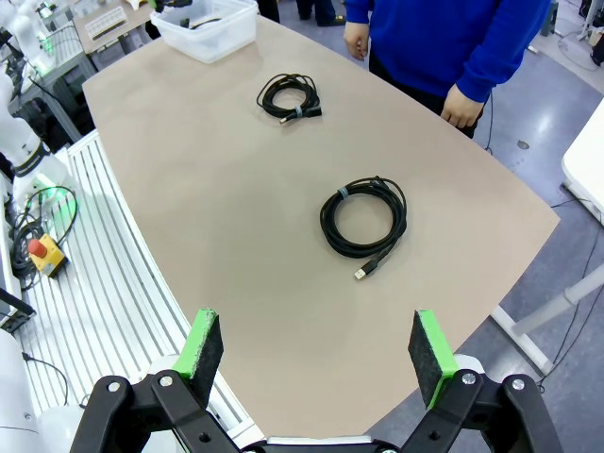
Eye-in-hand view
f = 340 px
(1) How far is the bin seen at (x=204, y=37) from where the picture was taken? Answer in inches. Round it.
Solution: 28 in
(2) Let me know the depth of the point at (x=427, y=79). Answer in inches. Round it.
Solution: 31 in
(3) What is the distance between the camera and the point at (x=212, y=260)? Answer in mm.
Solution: 513 mm
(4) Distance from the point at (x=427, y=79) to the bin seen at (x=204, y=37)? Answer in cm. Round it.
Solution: 58 cm
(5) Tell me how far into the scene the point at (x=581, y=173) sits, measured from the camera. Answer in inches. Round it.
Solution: 22 in
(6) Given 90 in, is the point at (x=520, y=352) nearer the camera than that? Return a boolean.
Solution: true
